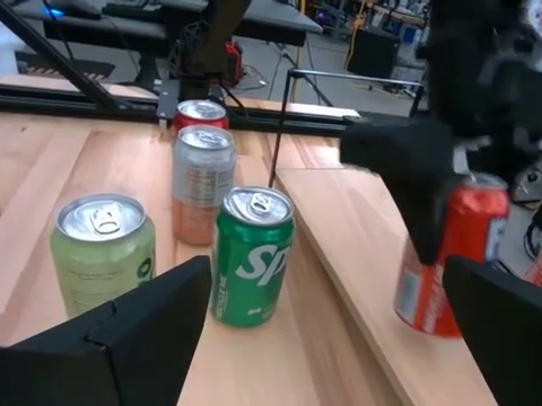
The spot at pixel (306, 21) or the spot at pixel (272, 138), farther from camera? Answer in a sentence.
Of the spot at pixel (306, 21) and the spot at pixel (272, 138), the camera is farther from the spot at pixel (306, 21).
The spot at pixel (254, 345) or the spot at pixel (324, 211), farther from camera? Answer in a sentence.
Of the spot at pixel (254, 345) and the spot at pixel (324, 211), the camera is farther from the spot at pixel (324, 211).
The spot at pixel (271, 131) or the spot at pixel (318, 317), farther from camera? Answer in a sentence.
Of the spot at pixel (271, 131) and the spot at pixel (318, 317), the camera is farther from the spot at pixel (271, 131).
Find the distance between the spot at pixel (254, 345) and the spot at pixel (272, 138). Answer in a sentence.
The Euclidean distance from the spot at pixel (254, 345) to the spot at pixel (272, 138) measures 0.453 meters.
